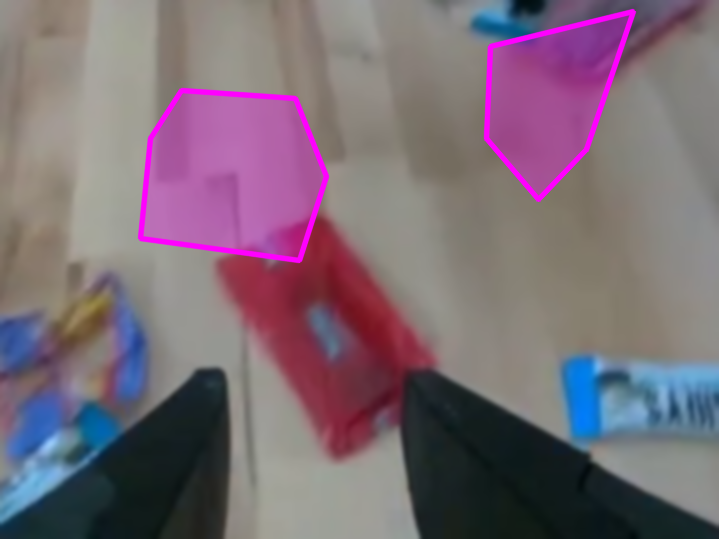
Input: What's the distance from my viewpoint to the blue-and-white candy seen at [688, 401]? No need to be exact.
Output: 310 mm.
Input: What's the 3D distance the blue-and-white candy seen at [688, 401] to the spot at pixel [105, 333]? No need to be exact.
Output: Just about 244 mm.
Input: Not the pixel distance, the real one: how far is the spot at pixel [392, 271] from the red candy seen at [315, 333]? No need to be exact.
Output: approx 50 mm
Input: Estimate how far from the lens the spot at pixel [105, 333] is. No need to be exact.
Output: About 322 mm from the camera.
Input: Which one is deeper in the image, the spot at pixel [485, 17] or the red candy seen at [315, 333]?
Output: The spot at pixel [485, 17] is deeper.
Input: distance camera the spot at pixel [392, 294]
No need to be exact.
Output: The spot at pixel [392, 294] sits about 345 mm away.
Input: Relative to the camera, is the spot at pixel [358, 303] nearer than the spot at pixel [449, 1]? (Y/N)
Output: Y.
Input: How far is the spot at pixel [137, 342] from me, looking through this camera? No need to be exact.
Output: About 319 mm from the camera.
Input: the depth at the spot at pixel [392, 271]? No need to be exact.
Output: Estimated at 351 mm.
